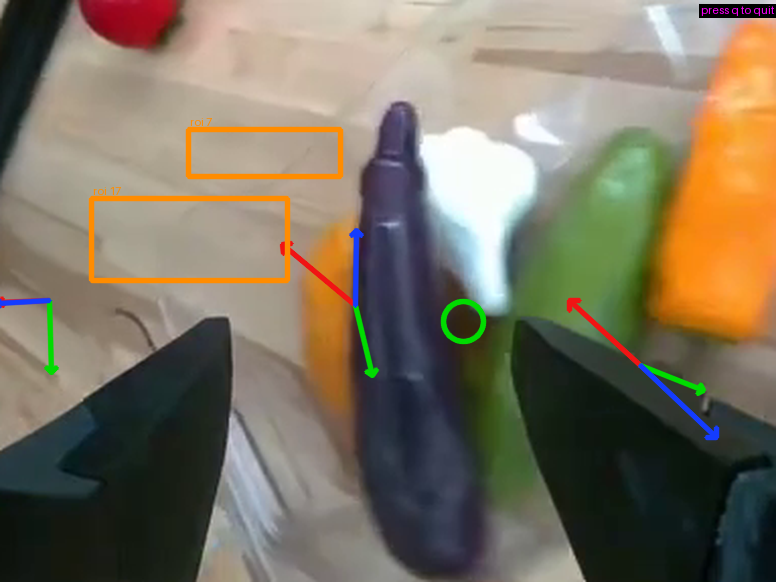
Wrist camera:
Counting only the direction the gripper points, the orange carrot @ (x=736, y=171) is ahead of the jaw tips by 12.0 cm.
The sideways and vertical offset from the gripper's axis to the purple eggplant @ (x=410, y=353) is 2.0 cm to the right and 6.2 cm down.
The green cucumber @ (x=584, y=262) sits 15.5 cm from the gripper's fingertips.
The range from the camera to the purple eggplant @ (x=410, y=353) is 22.7 cm.
